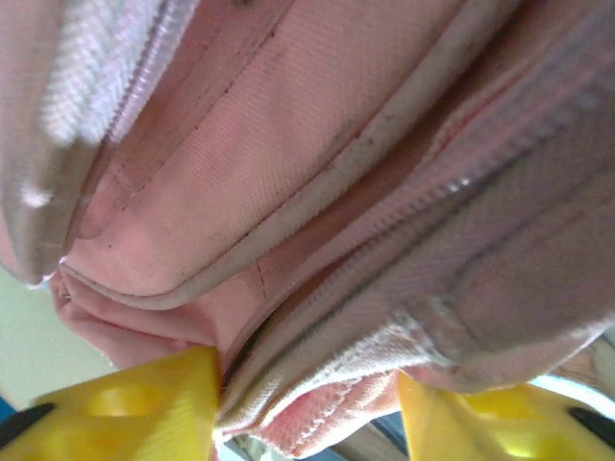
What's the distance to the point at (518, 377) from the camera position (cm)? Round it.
Approx. 6 cm

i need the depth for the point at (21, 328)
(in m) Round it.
Approx. 0.56 m

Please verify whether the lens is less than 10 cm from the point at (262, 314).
Yes

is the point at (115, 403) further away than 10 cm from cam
No

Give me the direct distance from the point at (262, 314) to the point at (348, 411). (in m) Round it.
Approx. 0.04 m

